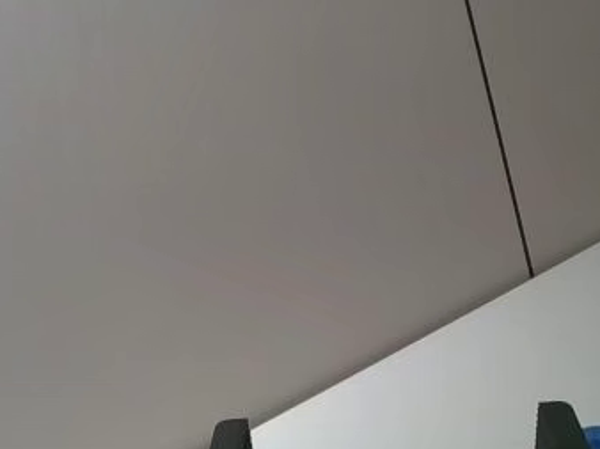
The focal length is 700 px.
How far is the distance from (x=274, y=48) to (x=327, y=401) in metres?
0.27

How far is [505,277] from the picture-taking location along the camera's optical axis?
2.056 feet

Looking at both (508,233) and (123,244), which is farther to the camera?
(508,233)

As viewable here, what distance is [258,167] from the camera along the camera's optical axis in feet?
1.70

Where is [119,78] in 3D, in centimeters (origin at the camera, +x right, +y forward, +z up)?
(-11.9, 47.2, 9.7)

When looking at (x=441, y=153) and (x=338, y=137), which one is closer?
(x=338, y=137)

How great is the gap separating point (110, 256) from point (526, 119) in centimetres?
36.6

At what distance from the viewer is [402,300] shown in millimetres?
588

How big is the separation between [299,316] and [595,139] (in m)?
0.33

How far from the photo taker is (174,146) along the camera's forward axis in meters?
0.49

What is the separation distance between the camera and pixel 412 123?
56.2 cm

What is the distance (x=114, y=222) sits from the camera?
487mm

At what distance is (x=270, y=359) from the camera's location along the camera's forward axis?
549 millimetres

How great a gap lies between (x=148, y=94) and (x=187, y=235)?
102 millimetres

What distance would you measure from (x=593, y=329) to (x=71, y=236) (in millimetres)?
386

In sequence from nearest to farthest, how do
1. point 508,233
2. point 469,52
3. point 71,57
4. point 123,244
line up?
point 71,57
point 123,244
point 469,52
point 508,233

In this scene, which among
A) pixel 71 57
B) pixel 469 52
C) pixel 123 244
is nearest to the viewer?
pixel 71 57

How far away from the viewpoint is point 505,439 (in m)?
0.44

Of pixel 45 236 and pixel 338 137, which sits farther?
pixel 338 137

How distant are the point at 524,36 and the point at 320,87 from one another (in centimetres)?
19.7

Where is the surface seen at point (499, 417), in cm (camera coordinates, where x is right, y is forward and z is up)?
(13.5, 46.5, -13.0)

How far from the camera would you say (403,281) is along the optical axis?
1.920 ft

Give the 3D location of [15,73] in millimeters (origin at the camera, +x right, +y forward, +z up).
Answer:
(-177, 449, 95)
